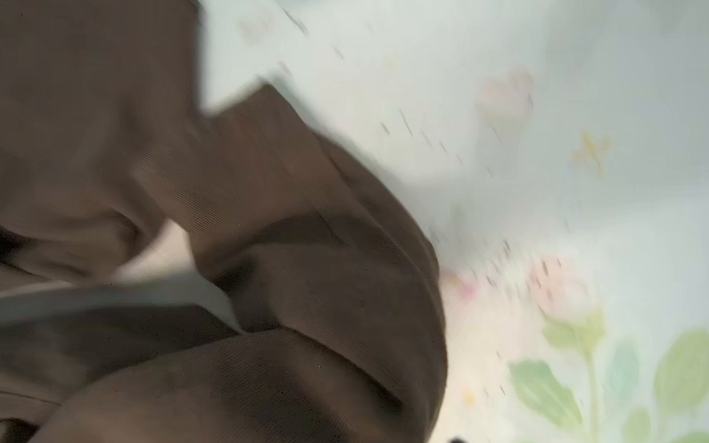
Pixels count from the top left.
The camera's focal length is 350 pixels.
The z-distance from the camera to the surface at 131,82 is 291 millimetres.
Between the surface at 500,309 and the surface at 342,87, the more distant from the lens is the surface at 342,87.
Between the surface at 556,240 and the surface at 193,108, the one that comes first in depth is the surface at 556,240.
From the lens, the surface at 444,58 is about 262 millimetres away.
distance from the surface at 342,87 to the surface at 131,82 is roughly 165 millimetres
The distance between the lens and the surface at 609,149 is 231 millimetres.
